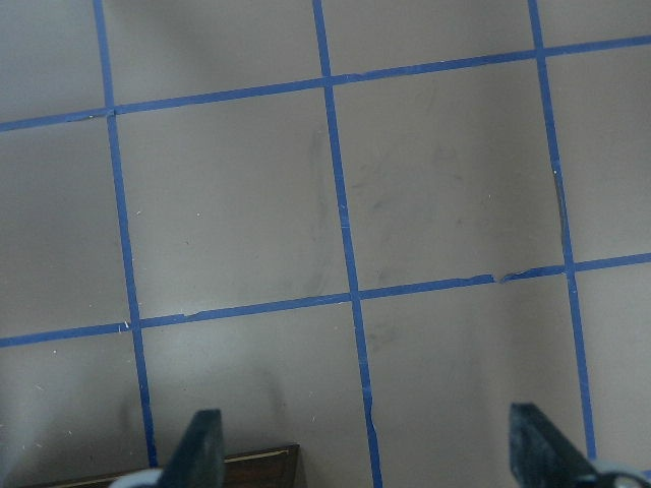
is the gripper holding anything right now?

nothing that can be seen

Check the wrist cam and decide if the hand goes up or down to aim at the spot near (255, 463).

Down

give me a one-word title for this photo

tiles

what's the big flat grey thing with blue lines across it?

it looks like a tiled surface with blue grout lines.

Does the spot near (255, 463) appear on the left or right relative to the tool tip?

Left

